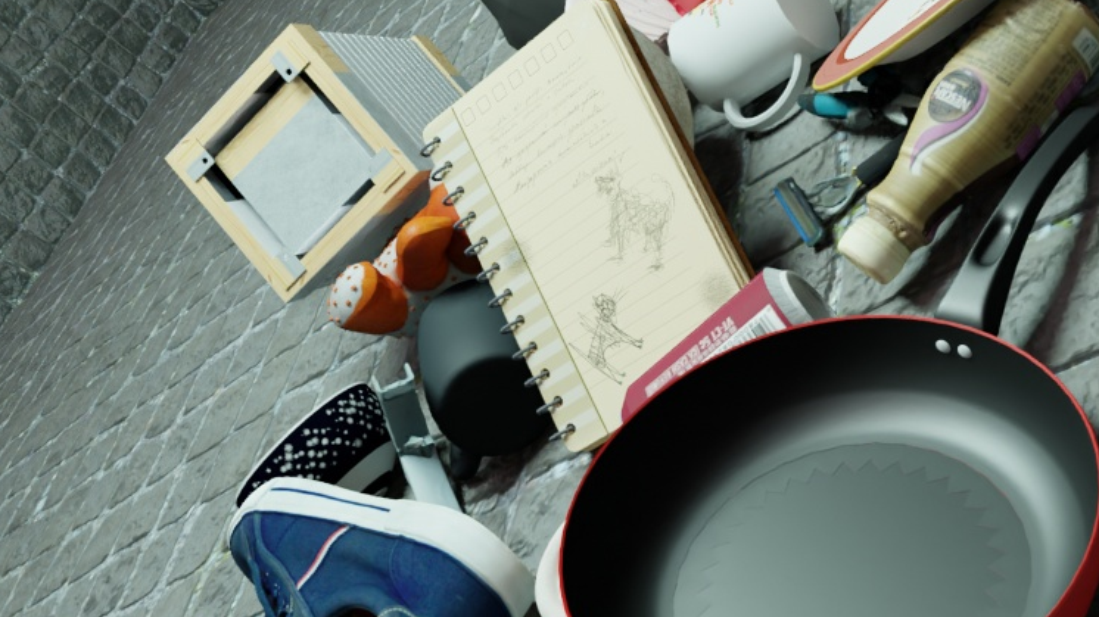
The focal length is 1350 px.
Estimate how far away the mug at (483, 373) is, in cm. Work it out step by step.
Endpoints: (438, 294), (512, 454)
Actual size ≈ 11.4 cm
Size in pixels = √((512 − 438)² + (454 − 294)²) = 176 px
Distance = focal length × actual size / size in pixels = 1350 × 11.4 / 176 = 87.4 cm
